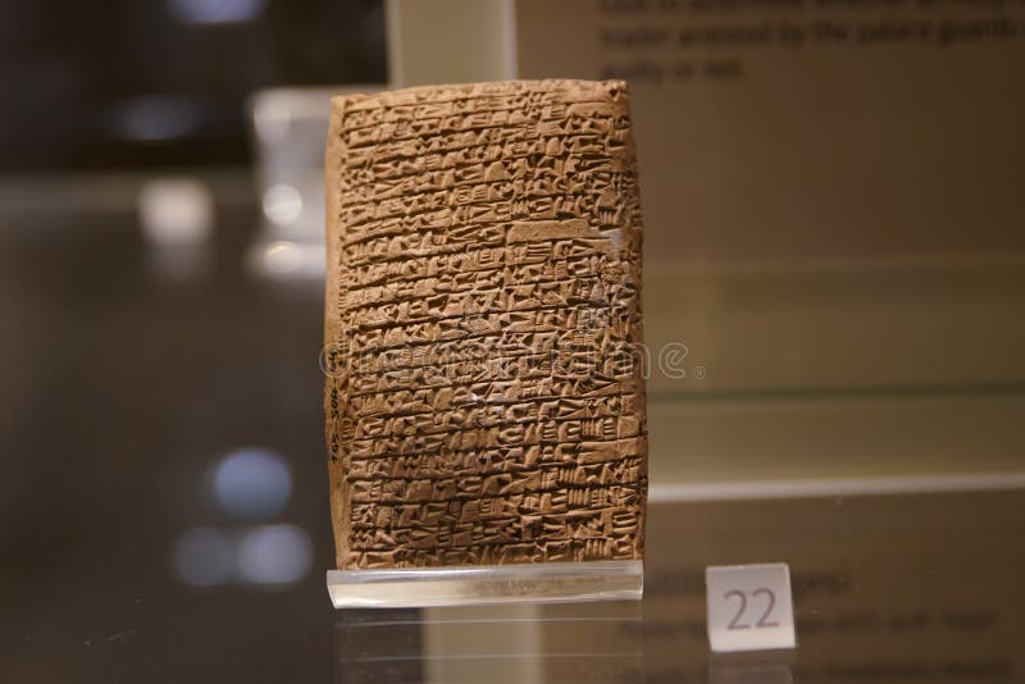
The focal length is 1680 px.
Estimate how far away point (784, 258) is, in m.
0.501
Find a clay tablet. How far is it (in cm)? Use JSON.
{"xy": [483, 327], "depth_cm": 39.8}
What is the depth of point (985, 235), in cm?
50.0
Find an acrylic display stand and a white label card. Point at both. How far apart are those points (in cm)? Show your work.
Acrylic display stand: pixel (488, 584), depth ≈ 39.0 cm
White label card: pixel (750, 607), depth ≈ 39.3 cm
Difference in the image plane ≈ 6.1 cm
Depth difference = 39.3 - 39.0 = 0.3 cm
Distance = √(difference in the image plane² + depth difference²) = √(6.1² + 0.3²) = 6.1 cm
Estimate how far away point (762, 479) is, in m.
0.487
